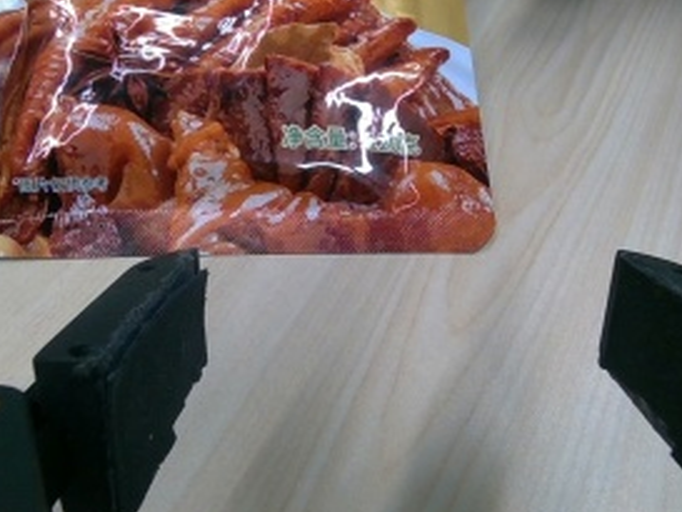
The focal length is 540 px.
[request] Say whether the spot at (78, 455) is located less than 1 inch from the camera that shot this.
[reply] Nope
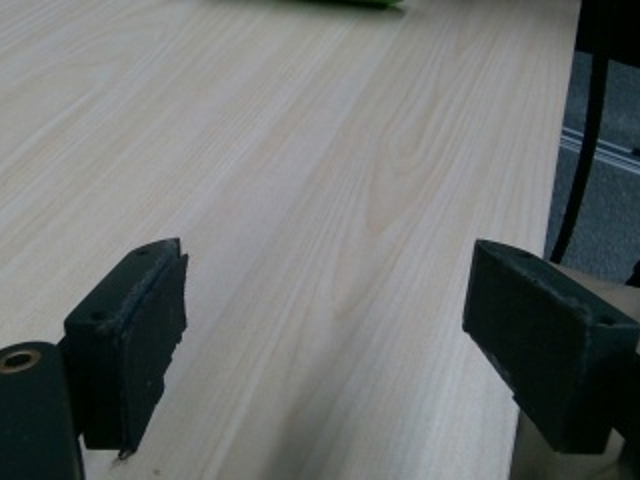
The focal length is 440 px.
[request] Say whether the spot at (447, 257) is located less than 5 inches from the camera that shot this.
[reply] Nope
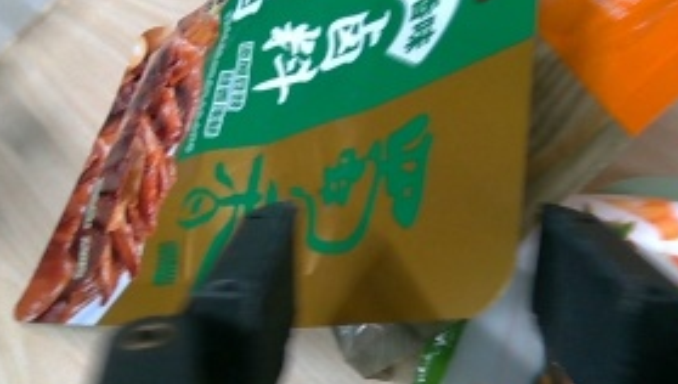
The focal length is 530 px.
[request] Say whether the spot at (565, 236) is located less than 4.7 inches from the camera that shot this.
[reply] Yep
